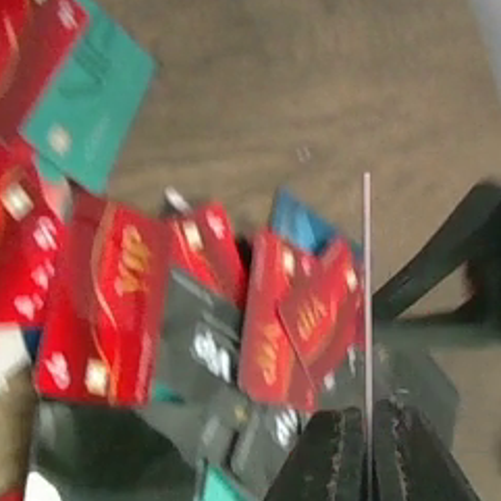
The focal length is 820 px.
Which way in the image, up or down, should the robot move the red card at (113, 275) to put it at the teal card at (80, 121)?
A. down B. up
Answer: B. up
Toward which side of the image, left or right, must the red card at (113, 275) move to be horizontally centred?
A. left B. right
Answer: B. right
